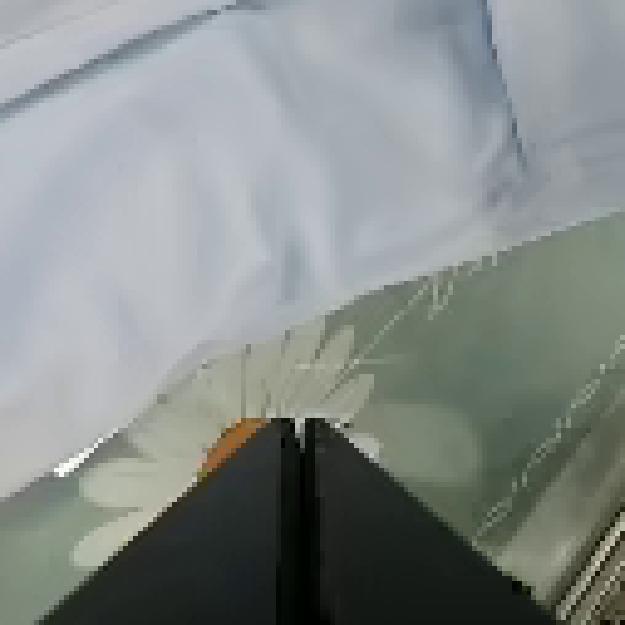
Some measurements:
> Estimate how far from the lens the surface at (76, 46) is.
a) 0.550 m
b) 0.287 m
b
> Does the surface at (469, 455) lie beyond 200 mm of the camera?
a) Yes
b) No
a
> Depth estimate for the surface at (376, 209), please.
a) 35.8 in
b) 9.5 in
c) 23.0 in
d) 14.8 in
d
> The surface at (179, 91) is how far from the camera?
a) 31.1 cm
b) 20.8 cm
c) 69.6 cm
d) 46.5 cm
a
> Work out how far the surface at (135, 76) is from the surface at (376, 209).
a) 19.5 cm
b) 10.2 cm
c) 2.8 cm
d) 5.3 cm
b
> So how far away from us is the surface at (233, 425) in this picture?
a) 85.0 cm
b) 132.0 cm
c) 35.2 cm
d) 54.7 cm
c
